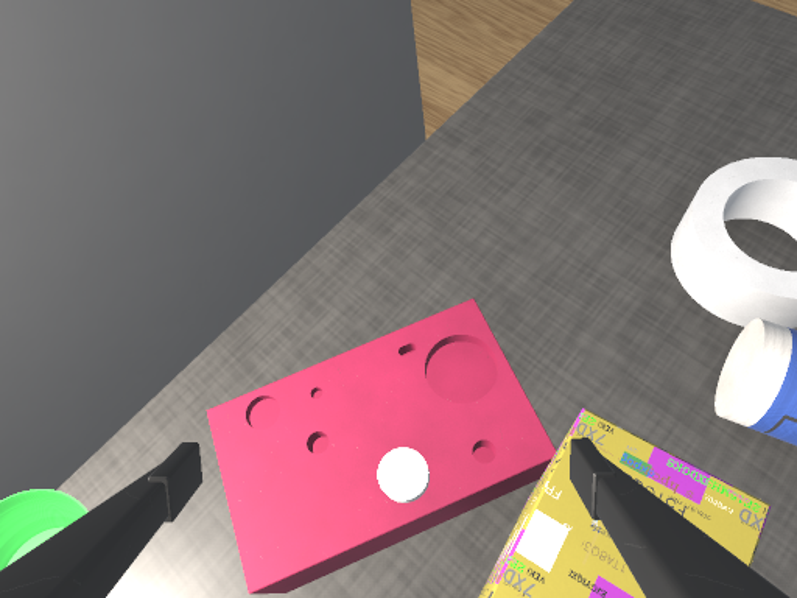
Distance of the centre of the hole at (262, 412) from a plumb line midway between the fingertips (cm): 11.6
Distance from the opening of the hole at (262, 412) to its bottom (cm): 0.7
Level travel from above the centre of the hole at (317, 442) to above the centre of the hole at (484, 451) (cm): 9.6
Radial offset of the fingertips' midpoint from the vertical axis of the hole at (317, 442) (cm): 7.5
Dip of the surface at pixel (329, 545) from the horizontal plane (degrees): 1
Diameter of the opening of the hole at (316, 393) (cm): 0.7
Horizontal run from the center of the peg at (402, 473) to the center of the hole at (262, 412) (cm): 9.6
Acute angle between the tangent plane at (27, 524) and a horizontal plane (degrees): 51
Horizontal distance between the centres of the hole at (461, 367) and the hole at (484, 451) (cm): 5.1
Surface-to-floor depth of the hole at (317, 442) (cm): 1.3
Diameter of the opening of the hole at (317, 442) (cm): 1.3
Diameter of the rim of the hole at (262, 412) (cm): 2.1
